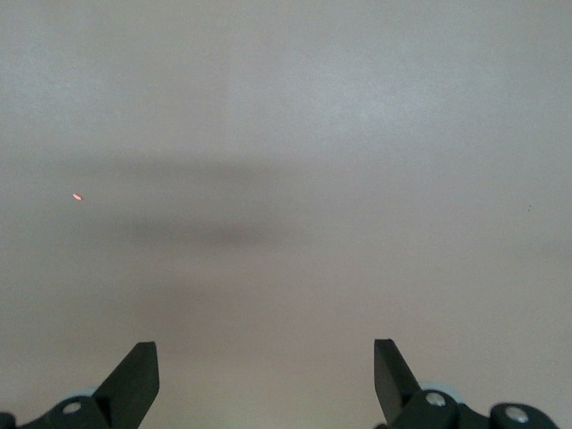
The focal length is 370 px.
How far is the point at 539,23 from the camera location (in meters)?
0.50

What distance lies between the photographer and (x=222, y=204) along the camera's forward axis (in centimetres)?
57.0

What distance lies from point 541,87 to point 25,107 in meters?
0.75

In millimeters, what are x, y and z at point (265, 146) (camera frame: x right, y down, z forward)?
(-31, -101, 549)

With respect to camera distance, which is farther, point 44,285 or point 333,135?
point 44,285

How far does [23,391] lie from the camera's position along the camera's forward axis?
2.150ft

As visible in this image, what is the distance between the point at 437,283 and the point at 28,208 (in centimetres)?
66.1

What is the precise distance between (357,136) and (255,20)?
0.22 meters

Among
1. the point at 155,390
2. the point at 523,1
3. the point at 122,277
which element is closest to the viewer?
the point at 155,390

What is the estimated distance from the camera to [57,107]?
0.54 metres

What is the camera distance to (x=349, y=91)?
52.8 centimetres

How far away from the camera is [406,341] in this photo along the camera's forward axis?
0.62 metres

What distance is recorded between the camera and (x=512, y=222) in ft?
1.86

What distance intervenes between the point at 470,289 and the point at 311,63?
0.43 metres

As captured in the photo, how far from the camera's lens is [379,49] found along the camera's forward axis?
1.687 ft

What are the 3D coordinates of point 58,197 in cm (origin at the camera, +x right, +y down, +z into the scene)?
(-35.3, -2.7, 57.2)

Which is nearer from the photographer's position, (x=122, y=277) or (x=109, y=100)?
(x=109, y=100)

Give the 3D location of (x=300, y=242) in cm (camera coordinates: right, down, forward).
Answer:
(2.3, 4.3, 58.2)

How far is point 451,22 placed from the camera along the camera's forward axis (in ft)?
1.65

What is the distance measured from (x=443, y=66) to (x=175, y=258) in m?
0.49

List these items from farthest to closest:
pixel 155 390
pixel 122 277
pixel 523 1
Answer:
pixel 122 277 → pixel 523 1 → pixel 155 390

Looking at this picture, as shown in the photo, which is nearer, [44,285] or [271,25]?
[271,25]

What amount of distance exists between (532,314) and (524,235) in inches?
5.51
